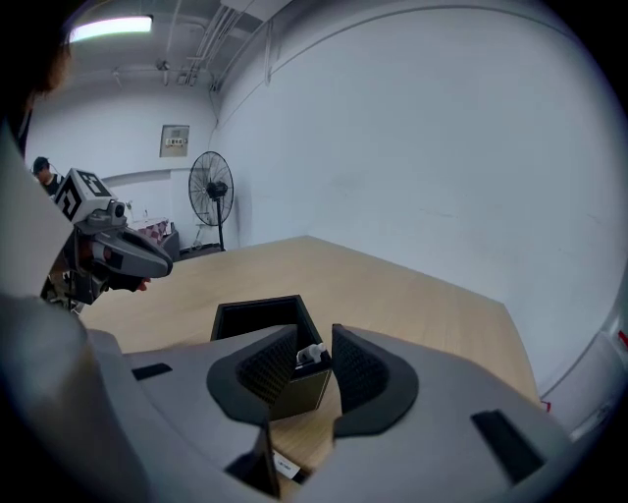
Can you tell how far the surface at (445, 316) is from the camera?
Approximately 0.277 m
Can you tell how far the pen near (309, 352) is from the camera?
Approximately 0.097 m
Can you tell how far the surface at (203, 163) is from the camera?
Approximately 1.173 m
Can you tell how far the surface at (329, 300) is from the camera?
Approximately 0.337 m
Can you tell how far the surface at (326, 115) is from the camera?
Approximately 0.616 m
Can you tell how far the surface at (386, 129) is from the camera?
Approximately 0.465 m
